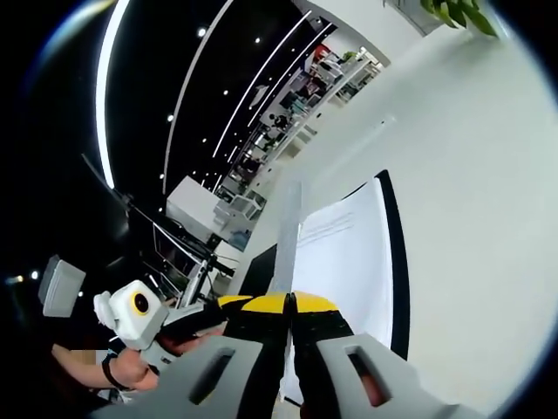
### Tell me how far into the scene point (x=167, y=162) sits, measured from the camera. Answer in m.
That's 3.326 m.

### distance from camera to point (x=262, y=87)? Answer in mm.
5256 mm.

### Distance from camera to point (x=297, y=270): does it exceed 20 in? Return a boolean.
False

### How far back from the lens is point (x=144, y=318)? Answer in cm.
Maybe 13.4 cm.

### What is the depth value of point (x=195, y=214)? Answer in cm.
I'd say 419.6 cm.

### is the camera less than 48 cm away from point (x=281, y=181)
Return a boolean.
False

